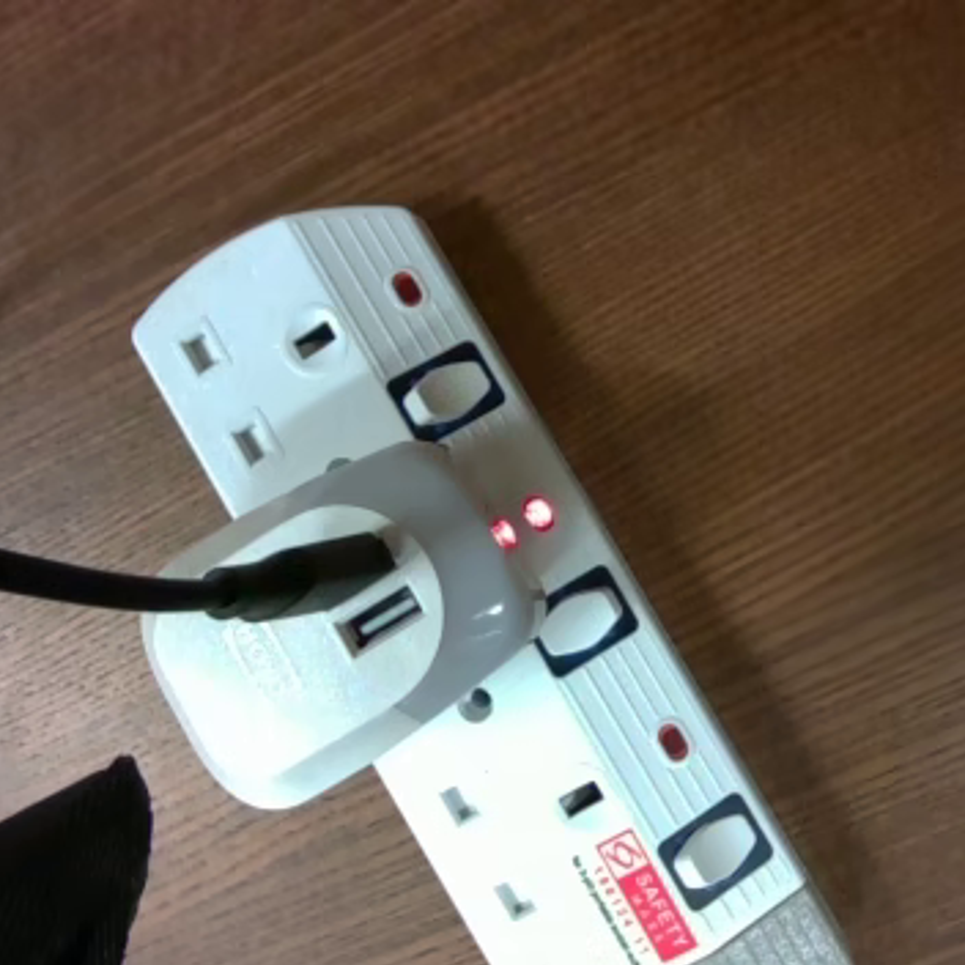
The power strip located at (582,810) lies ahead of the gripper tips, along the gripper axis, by 6.4 centimetres.
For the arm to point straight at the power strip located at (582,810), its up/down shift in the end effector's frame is 6.1 centimetres down.
